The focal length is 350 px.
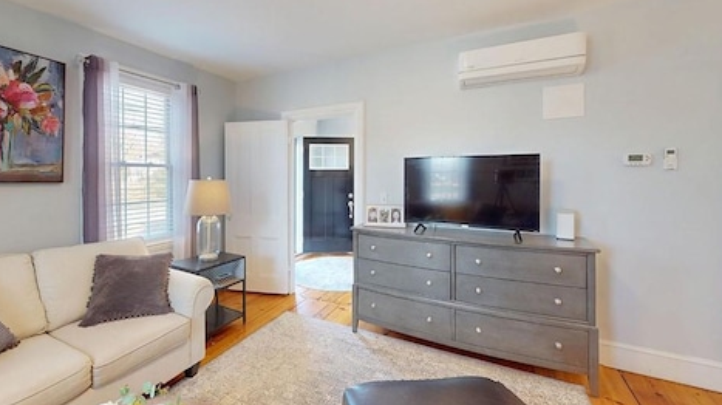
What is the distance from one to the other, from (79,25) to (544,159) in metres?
3.67

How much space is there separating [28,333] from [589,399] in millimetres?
3234

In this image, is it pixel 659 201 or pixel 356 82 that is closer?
pixel 659 201

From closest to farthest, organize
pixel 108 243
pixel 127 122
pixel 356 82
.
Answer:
pixel 108 243, pixel 127 122, pixel 356 82

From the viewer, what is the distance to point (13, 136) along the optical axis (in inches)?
76.6

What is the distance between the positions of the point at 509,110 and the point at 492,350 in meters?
1.75

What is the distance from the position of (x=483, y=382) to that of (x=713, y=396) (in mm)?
1775

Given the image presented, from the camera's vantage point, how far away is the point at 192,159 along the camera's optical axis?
326cm

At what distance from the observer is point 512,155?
8.53ft

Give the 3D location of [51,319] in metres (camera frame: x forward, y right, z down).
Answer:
(1.86, -1.83, 0.69)

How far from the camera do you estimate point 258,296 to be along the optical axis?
3781 millimetres

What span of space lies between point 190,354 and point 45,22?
8.24ft

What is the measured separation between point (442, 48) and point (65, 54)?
9.76ft

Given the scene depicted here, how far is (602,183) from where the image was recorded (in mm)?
2660

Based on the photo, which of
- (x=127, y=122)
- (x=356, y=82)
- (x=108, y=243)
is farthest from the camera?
(x=356, y=82)

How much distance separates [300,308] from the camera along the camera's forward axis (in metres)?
3.48

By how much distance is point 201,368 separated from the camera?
2304 millimetres

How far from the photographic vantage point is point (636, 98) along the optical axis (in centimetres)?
253

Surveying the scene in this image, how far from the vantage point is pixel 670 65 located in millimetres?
2450

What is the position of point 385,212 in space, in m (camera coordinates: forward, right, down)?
(3.09, 0.18, 0.07)

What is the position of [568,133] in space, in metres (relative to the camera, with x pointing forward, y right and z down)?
(2.71, 1.47, -0.52)

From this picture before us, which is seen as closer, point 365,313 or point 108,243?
point 108,243
